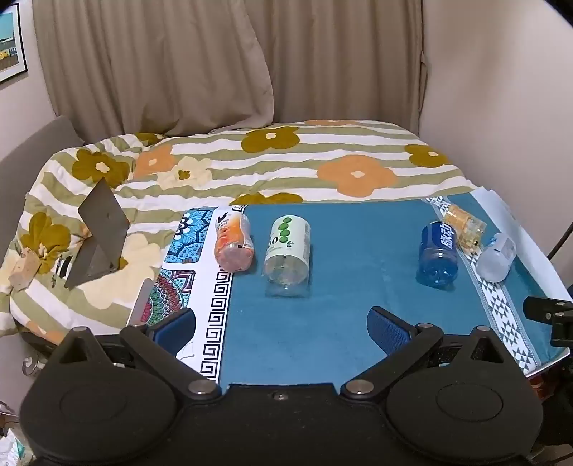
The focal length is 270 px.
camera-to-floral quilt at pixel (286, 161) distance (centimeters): 101
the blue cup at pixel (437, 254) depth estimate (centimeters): 33
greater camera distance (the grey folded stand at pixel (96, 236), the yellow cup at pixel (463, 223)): grey folded stand
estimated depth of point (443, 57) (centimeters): 89
